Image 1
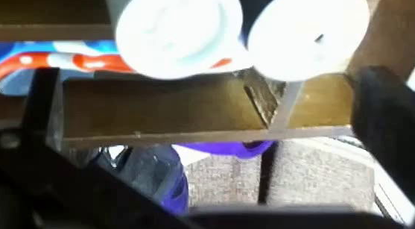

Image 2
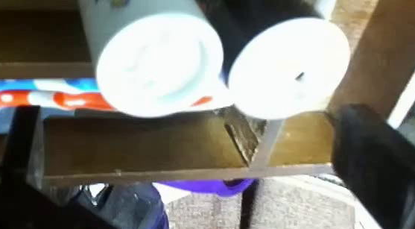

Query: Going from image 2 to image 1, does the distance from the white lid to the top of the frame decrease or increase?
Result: decrease
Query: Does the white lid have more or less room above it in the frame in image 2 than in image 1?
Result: more
